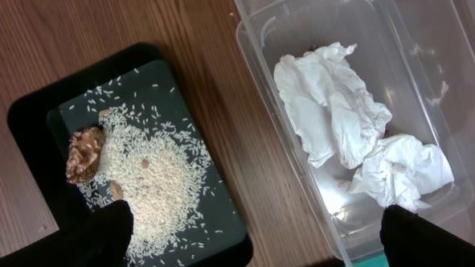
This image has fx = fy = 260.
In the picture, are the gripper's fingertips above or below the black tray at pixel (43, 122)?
below
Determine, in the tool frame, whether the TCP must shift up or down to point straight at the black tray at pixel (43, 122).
down
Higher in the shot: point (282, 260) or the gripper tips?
the gripper tips
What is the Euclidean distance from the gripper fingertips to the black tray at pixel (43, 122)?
roughly 33.9 cm
